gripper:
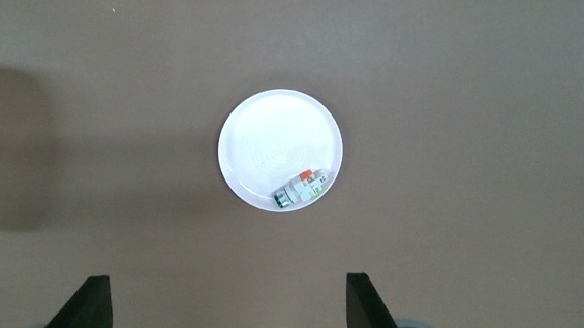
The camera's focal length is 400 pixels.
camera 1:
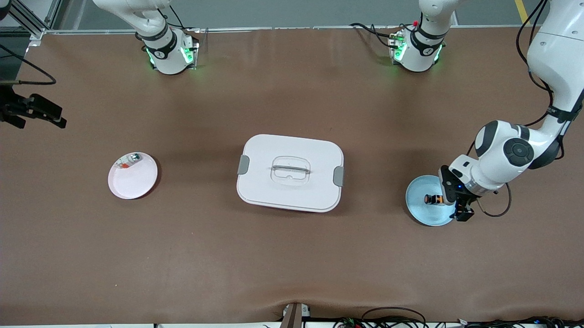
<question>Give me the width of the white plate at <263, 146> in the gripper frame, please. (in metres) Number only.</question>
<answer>0.185</answer>
